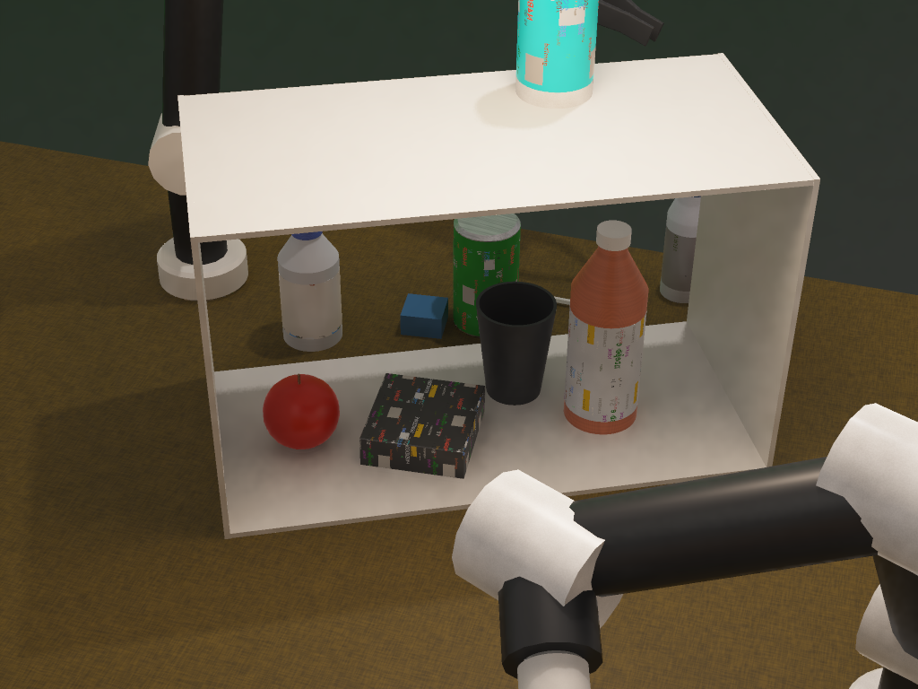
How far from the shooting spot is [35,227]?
169.4 cm

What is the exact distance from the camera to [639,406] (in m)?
1.429

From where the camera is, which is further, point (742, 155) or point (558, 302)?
point (558, 302)

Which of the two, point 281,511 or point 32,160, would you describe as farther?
point 32,160

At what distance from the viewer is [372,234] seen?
1.686 m

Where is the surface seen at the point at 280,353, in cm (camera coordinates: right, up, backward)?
(-17.8, -0.9, -150.2)

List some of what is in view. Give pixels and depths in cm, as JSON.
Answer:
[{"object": "cup", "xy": [515, 344], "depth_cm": 137.8}]

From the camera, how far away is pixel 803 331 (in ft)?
5.052

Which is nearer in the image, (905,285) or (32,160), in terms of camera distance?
(32,160)

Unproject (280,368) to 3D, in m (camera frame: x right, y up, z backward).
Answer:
(-0.175, -0.023, -1.475)

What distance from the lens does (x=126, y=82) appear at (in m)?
3.421

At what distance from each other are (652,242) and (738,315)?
4.943ft

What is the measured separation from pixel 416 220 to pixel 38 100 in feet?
7.963

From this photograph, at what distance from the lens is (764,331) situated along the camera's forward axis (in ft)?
4.358

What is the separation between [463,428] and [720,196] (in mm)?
325

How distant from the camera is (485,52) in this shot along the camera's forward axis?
356.5cm

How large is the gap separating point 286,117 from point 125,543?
38.6 cm

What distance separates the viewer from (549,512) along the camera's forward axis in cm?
89.9
